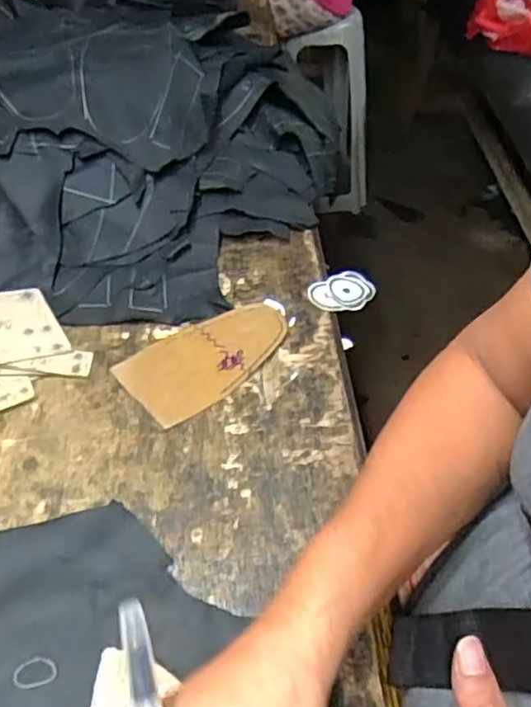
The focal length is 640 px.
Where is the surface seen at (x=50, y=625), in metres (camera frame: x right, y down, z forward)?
(-0.116, 0.148, 0.376)

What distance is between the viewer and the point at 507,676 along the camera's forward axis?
273 millimetres

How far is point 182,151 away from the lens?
24.98 inches

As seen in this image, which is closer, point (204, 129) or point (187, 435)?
point (187, 435)

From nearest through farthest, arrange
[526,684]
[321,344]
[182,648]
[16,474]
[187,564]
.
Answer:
[526,684] < [182,648] < [187,564] < [16,474] < [321,344]

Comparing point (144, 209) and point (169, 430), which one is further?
point (144, 209)

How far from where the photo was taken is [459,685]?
275mm

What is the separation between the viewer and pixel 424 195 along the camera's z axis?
1.981 m

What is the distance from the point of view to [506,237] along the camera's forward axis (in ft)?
6.395

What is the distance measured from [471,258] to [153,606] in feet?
5.622

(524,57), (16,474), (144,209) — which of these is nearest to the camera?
(16,474)

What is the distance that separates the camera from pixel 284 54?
77.0cm

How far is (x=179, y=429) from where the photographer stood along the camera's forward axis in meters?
0.473

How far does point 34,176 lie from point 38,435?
10.28 inches

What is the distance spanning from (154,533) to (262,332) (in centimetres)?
18.8

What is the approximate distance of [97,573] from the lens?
396 mm

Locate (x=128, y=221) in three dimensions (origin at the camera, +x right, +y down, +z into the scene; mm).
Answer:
(-126, -124, 599)

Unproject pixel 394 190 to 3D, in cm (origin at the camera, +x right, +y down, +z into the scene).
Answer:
(40.8, -51.6, 196.2)

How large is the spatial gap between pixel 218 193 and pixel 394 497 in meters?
0.405

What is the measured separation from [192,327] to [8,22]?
46.5cm

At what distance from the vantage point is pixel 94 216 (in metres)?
0.601

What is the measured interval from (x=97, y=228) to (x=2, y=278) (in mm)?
94

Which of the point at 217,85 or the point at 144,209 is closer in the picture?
the point at 144,209
